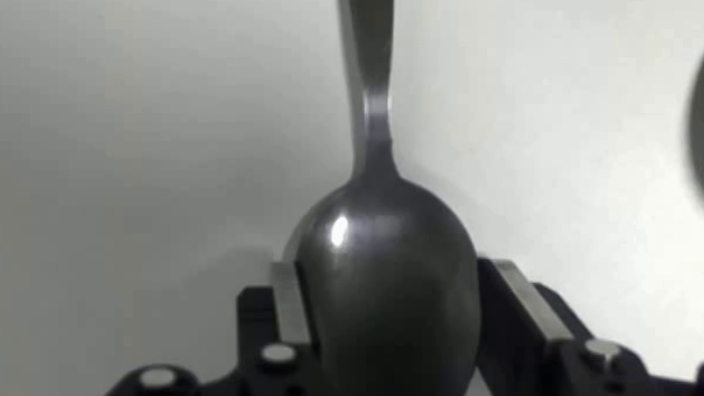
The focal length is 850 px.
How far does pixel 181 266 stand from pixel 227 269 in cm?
1.0

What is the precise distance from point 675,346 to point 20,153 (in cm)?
14.6

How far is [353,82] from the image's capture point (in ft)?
0.60

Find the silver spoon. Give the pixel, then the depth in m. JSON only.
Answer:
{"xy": [382, 225], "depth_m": 0.166}

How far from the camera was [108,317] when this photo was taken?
185 mm

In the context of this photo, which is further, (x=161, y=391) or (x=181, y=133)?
(x=181, y=133)

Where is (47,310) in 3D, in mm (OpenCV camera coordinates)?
(-68, 25, 185)

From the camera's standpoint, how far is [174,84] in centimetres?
18.5

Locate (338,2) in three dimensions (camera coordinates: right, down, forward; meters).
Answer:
(-0.003, -0.042, 0.184)

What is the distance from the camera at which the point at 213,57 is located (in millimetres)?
185

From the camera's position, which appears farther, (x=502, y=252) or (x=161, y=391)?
(x=502, y=252)

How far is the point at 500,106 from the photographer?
18.4 centimetres

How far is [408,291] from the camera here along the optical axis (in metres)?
0.16

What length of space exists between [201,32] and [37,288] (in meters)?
0.07

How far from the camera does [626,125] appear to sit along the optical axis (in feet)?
0.60

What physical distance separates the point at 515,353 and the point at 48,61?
0.382ft

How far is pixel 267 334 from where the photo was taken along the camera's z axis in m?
0.14
